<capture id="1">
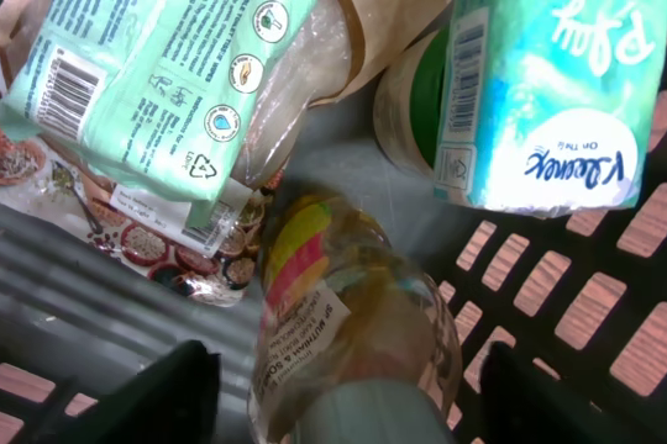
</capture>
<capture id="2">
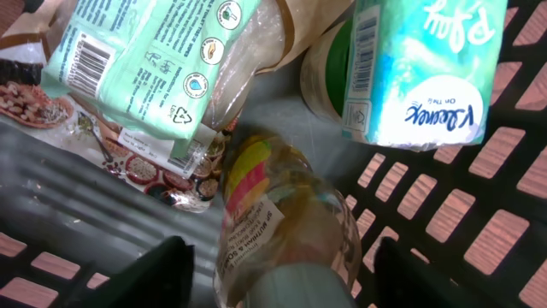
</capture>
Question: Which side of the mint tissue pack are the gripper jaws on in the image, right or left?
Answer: Left.

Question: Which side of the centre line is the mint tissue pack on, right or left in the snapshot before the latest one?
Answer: Right.

